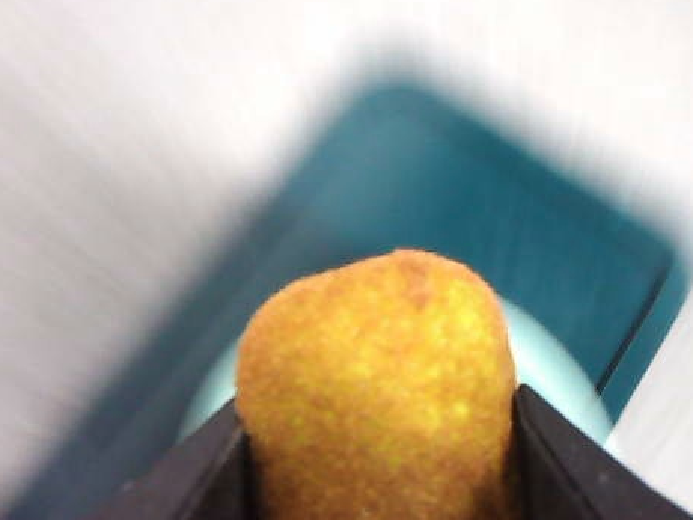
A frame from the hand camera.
How far back is pixel (100,258) relative to pixel (401,425), as seen by the camera?
a) 8 in
b) 12 in
Answer: a
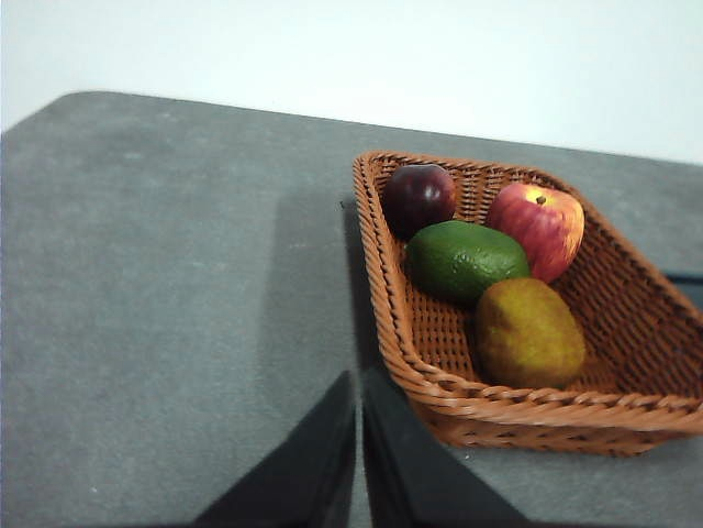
How far back is pixel (501,134) relative to pixel (446,231), as seen by the camera?
a) 16 in
b) 8 in
c) 4 in
d) 32 in
Answer: a
